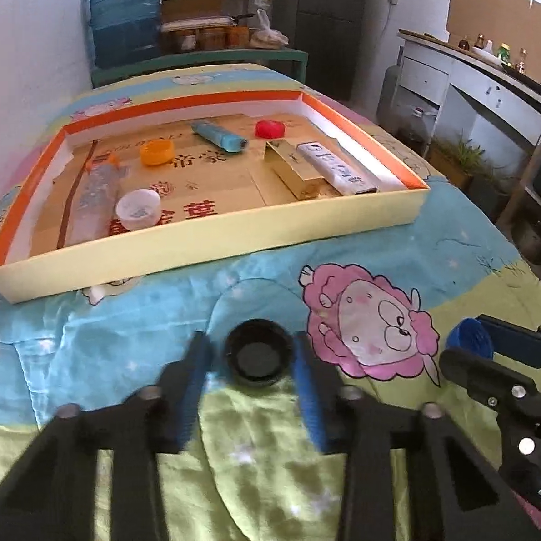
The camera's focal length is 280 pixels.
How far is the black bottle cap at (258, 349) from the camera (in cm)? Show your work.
True size ~ 3.0 cm
Edge pixels: (254, 319), (264, 386)
Size in the image = sqrt((264 - 254)**2 + (386 - 319)**2) = 68 px
Depth = focal length * true size / size in the image = 280 * 3.0 / 68 = 12.4 cm
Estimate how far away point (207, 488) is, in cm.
8.5
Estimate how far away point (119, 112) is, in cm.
25.6
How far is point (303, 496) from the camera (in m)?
0.08
